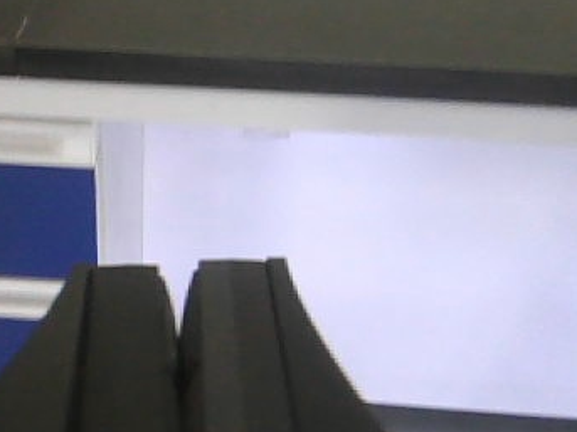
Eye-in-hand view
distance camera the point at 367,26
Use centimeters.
~53.1 centimeters.
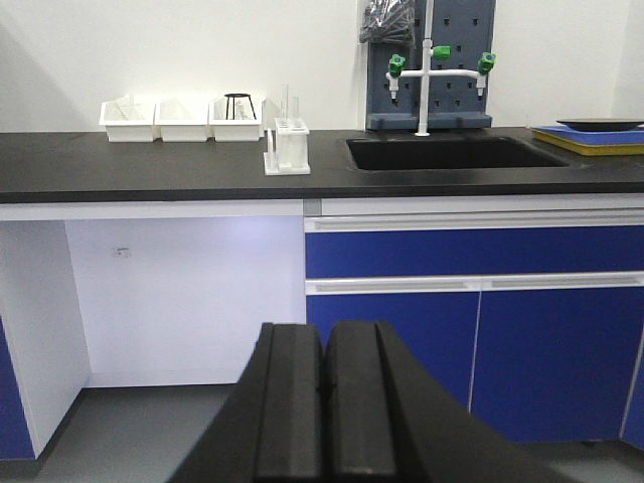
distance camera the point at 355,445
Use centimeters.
~7.8 centimeters.
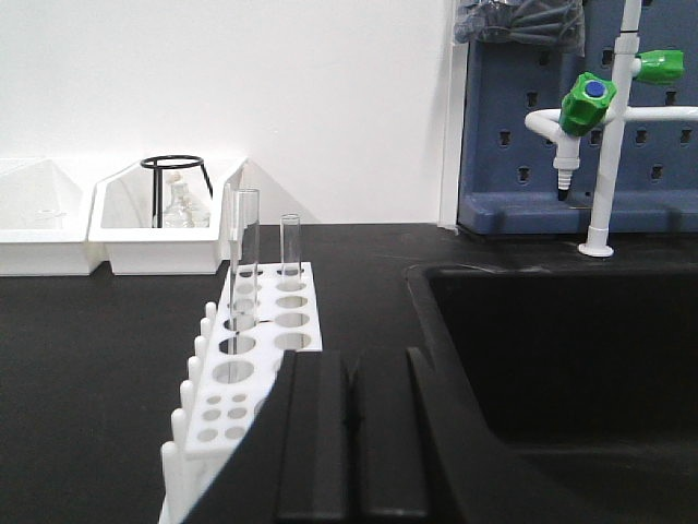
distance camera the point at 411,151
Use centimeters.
~85.7 centimeters.
